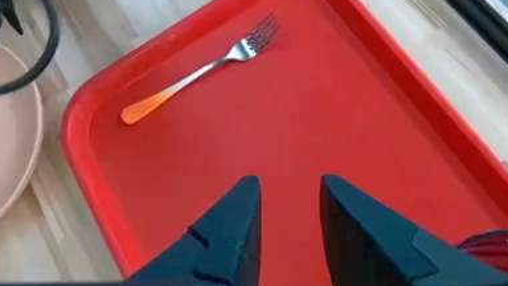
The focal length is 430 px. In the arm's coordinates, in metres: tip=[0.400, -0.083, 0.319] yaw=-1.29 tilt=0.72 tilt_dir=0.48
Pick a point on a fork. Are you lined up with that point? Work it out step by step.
Fork: at (200, 74)
Going straight down, the gripper lands at: (323, 253)
Error right in the picture ≈ -0.125 m
Error up in the picture ≈ 0.189 m
Picture right, in the arm's axes = (cos(yaw), sin(yaw)) = (cos(-1.29), sin(-1.29)) = (0.277, -0.961)
Picture up, in the arm's axes = (-sin(yaw), cos(yaw)) = (0.961, 0.277)
Move = error right × picture right + error up × picture up = -0.125 × (0.277, -0.961) + 0.189 × (0.961, 0.277) = (0.147, 0.172) m
Goal = tip + move = (0.400, -0.083) + (0.147, 0.172) = (0.547, 0.089) m
Length of the move = √(0.147² + 0.172²) = 0.226 m
Lined up (within 0.02 m)? 0.226 ≥ 0.02, so no
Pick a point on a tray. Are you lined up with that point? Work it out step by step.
Tray: at (353, 118)
Going straight down, the gripper lands at: (323, 253)
Error right in the picture ≈ 0.037 m
Error up in the picture ≈ 0.132 m
Picture right, in the arm's axes = (cos(yaw), sin(yaw)) = (cos(-1.29), sin(-1.29)) = (0.277, -0.961)
Picture up, in the arm's axes = (-sin(yaw), cos(yaw)) = (0.961, 0.277)
Move = error right × picture right + error up × picture up = 0.037 × (0.277, -0.961) + 0.132 × (0.961, 0.277) = (0.137, 0.001) m
Goal = tip + move = (0.400, -0.083) + (0.137, 0.001) = (0.537, -0.082) m
Length of the move = √(0.137² + 0.001²) = 0.137 m
Lined up (within 0.02 m)? 0.137 ≥ 0.02, so no
